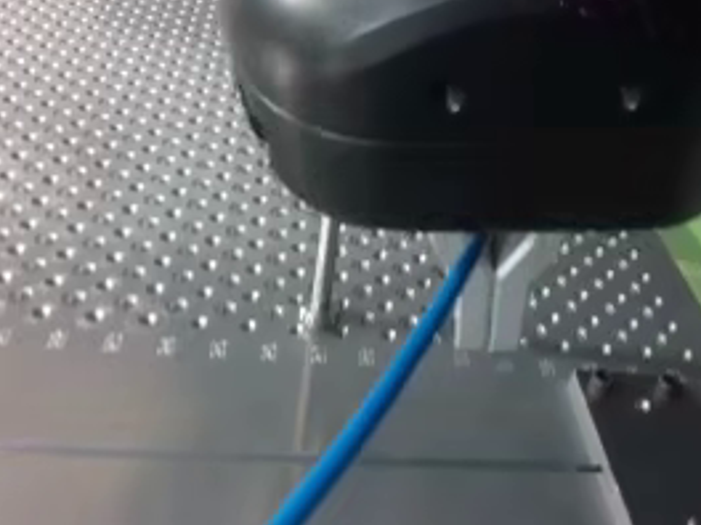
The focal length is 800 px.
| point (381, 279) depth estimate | 38.3 cm |
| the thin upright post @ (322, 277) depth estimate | 33.7 cm |
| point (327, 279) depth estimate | 33.9 cm |
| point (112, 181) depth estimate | 42.0 cm |
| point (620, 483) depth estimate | 28.8 cm |
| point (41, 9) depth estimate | 58.8 cm |
